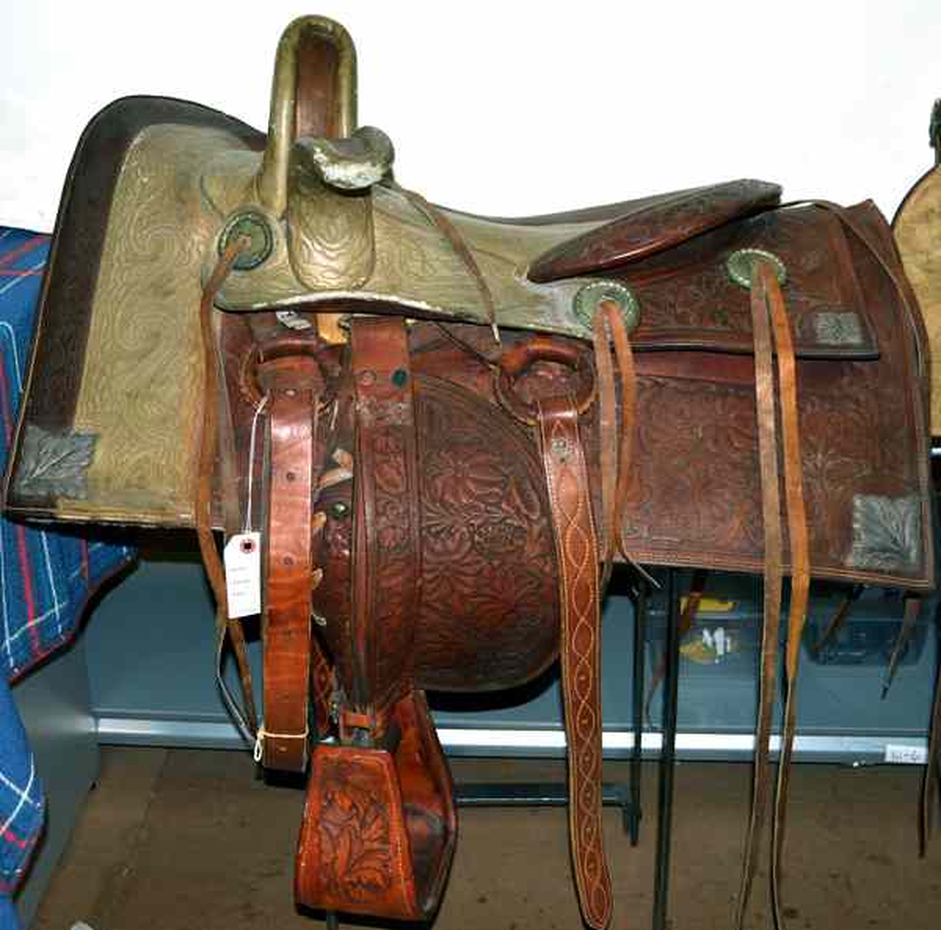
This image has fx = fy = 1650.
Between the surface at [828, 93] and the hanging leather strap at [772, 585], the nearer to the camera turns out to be the hanging leather strap at [772, 585].
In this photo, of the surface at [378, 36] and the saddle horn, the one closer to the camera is the saddle horn.
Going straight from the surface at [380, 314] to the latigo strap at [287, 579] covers 0.23 m.
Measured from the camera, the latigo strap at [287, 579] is 1.33 m away.
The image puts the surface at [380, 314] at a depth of 1.37 m.
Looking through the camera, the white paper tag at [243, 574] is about 1.38 m away.
